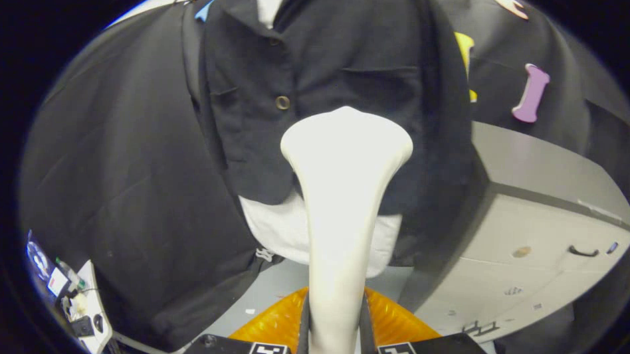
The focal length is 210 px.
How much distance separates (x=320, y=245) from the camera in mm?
119

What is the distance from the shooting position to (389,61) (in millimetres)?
181

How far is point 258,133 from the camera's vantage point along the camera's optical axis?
0.277 m

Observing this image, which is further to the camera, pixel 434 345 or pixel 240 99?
pixel 240 99

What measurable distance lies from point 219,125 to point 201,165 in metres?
0.673

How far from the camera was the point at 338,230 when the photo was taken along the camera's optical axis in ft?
0.395

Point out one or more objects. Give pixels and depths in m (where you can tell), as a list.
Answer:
- grey cabinet [538,241]
- white undershirt [286,228]
- white garment steamer [340,228]: 0.121 m
- black button-up shirt [332,62]: 0.201 m

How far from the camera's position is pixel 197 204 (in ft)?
2.940

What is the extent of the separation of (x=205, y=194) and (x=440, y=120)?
98.4cm

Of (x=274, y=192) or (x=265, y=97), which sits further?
(x=274, y=192)

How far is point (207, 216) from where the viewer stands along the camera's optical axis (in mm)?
955

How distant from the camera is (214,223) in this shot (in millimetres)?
994

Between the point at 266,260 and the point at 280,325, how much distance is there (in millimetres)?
1326

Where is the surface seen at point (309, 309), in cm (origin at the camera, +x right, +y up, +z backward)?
(-0.6, -8.8, -10.3)

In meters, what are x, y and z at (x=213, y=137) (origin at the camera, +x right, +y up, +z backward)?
(-0.180, 0.086, -0.344)

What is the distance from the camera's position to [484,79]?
1.379 feet

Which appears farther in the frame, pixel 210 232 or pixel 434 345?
pixel 210 232

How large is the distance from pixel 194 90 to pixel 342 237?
0.927 meters
